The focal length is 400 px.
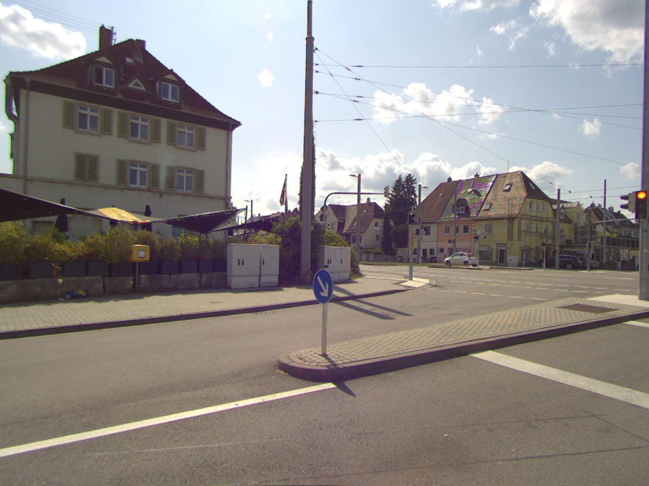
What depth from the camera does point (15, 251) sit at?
987cm

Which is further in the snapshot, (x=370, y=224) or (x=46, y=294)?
(x=370, y=224)

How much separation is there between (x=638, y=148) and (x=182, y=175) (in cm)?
2486

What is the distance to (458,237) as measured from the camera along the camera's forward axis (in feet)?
194

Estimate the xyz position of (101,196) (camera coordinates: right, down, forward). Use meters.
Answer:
(-14.18, -2.84, 24.69)

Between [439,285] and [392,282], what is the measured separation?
1822 mm

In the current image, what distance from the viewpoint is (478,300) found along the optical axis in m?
11.2

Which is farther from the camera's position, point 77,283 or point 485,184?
point 485,184

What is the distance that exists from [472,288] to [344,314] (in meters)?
7.70

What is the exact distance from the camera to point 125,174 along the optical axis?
2550 cm

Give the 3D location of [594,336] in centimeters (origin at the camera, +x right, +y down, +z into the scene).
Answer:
(448, 150, 688)

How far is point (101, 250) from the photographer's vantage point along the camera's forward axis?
1115 centimetres

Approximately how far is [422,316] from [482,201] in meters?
54.2

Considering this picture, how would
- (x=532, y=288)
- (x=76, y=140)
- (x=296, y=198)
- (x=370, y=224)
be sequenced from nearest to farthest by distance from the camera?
(x=532, y=288), (x=296, y=198), (x=76, y=140), (x=370, y=224)

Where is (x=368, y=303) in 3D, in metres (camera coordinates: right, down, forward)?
(1.18, 1.58, 10.88)

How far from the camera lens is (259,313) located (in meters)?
9.09

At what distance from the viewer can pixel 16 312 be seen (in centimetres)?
799

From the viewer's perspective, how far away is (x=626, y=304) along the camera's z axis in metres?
9.79

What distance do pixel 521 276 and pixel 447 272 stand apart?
151 inches

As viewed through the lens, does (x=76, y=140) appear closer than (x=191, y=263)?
No

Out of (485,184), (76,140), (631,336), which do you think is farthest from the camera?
(485,184)

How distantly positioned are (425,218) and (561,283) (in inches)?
1861

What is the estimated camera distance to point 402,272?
2265 cm
